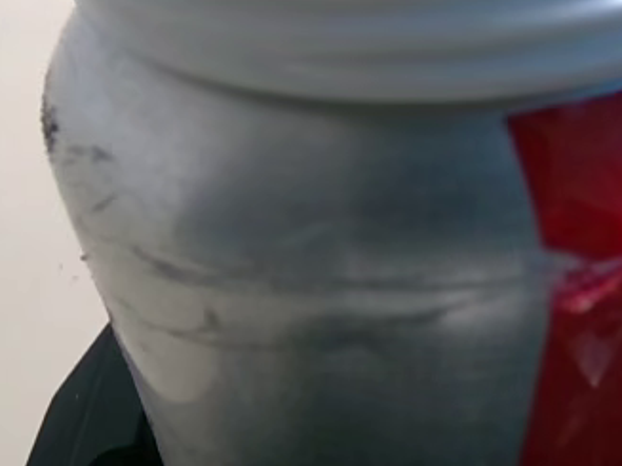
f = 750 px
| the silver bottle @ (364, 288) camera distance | 5.6 centimetres |
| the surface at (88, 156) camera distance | 6.2 centimetres |
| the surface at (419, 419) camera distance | 6.1 centimetres |
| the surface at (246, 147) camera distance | 5.6 centimetres |
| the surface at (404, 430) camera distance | 6.2 centimetres |
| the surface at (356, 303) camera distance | 5.6 centimetres |
